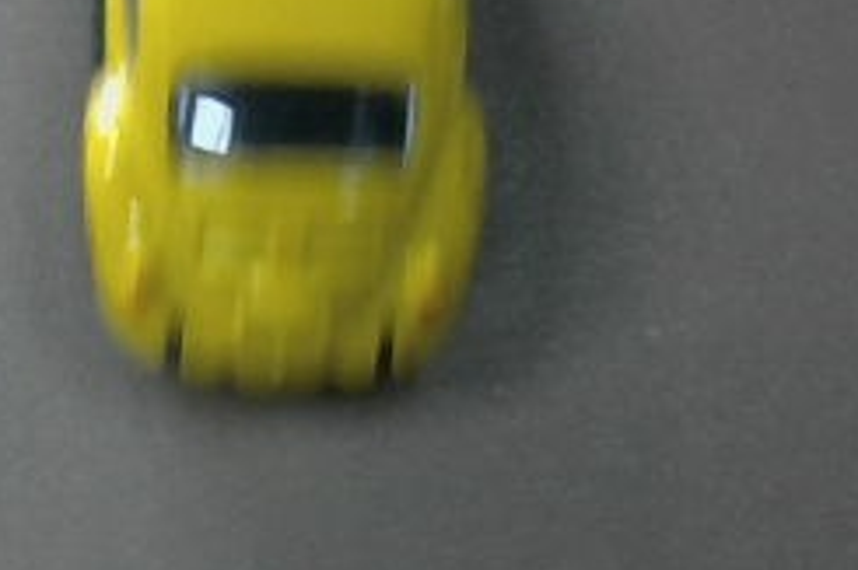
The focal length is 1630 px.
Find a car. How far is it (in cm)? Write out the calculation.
Pixel: (285, 120)
Edge pixels: (103, 29), (467, 29)
Span in pixels = 467 - 103 = 364 px
Actual span ≈ 4.1 cm
Distance from the camera = focal length * actual span / span in pixels = 1630 * 4.1 / 364 = 18.4 cm
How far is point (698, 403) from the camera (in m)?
0.200
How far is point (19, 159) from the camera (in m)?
0.204
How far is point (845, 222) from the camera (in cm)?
20.9
